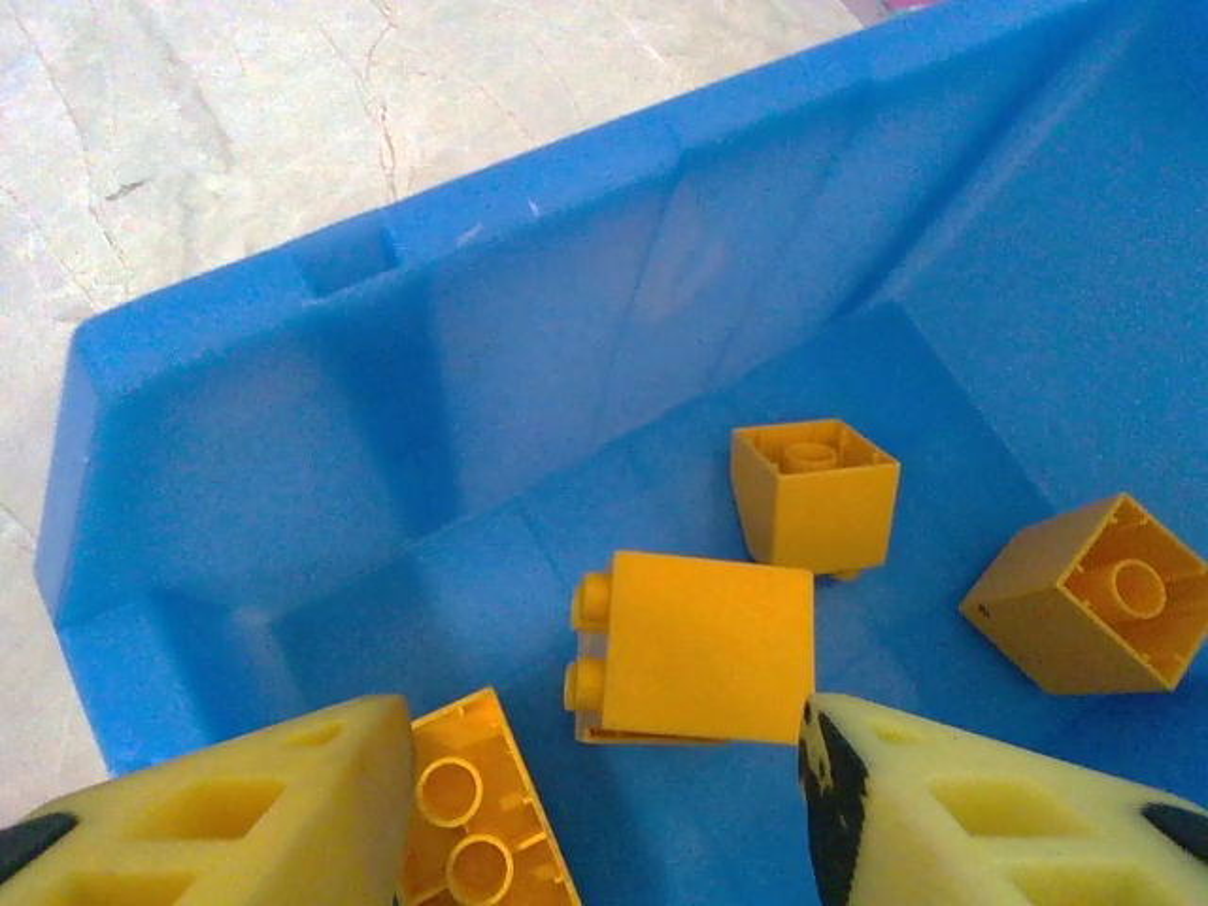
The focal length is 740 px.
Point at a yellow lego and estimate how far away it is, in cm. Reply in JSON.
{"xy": [693, 646], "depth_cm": 13.4}
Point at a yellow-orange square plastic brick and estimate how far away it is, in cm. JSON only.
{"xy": [1091, 599], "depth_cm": 16.7}
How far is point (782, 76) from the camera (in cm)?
11.2
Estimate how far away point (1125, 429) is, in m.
0.19
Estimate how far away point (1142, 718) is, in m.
0.17
